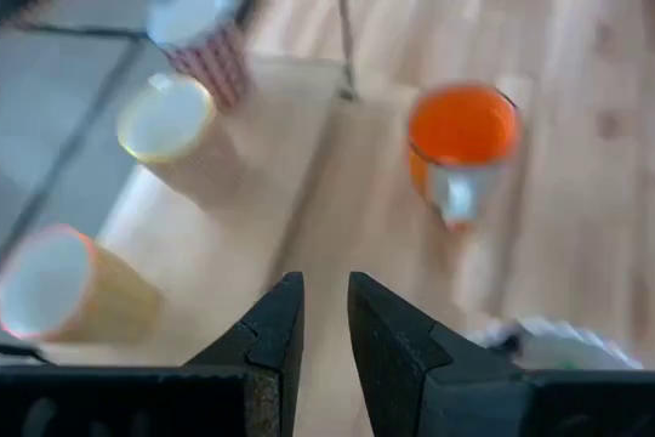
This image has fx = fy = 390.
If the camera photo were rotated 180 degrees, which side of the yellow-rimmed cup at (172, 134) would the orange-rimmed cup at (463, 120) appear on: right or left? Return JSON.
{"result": "left"}
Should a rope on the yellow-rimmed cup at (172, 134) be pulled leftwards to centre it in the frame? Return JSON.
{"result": "no"}
